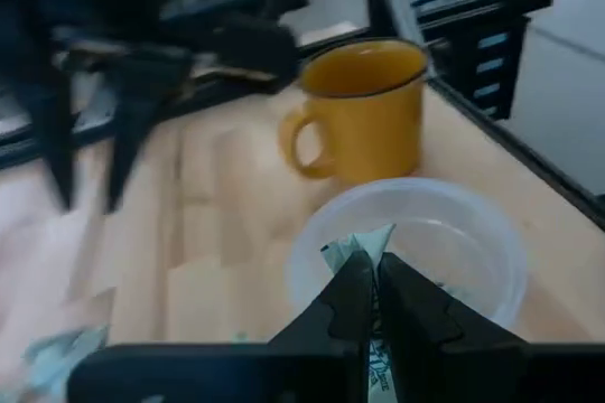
1. Before I do anything, I need to know how wide the amber mug is.
Width-wise, the amber mug comes in at 0.100 metres.
2. Range to the amber mug?
The amber mug lies at roughly 0.339 metres from the camera.
